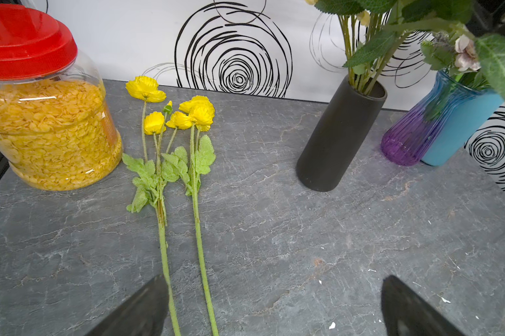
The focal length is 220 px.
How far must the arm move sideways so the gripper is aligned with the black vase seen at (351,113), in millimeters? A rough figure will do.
Right 116 mm.

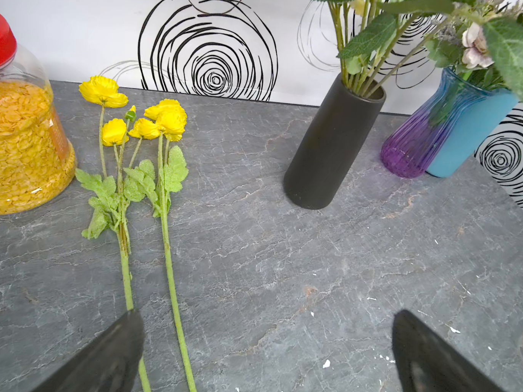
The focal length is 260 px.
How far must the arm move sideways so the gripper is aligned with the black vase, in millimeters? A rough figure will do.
Right 97 mm.

